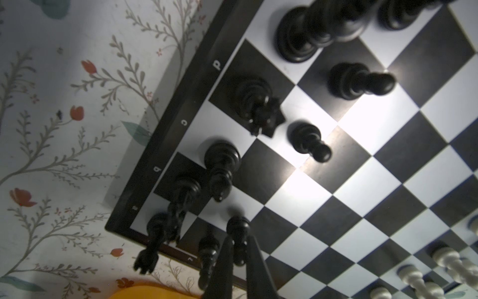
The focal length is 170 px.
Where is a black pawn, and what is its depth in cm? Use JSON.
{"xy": [307, 143], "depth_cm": 8.2}
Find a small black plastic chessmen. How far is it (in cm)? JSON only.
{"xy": [301, 44], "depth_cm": 6.6}
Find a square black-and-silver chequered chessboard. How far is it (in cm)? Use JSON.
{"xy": [356, 216], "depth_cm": 11.8}
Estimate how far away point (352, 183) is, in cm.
10.7
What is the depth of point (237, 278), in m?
0.14
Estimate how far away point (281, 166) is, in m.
0.10
